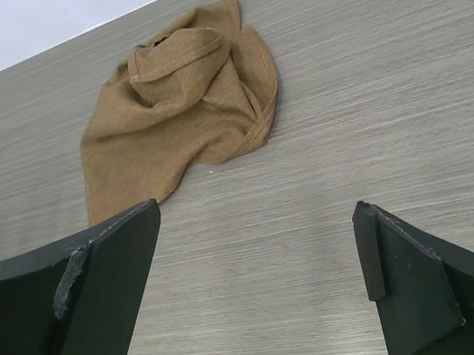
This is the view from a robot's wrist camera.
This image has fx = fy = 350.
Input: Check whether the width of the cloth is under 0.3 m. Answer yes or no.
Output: yes
